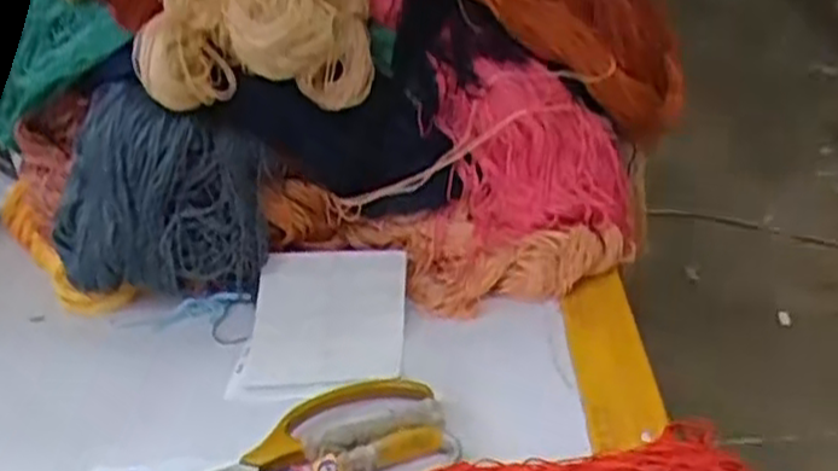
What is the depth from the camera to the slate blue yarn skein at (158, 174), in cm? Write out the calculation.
Edge pixels: (51, 235), (266, 235)
Actual span across the view ≈ 15.1 cm
Span in the image = 266 - 51 = 215 px
Focal length ≈ 870 px
Distance from the camera = focal length × actual span / span in the image = 870 × 15.1 / 215 = 61.1 cm
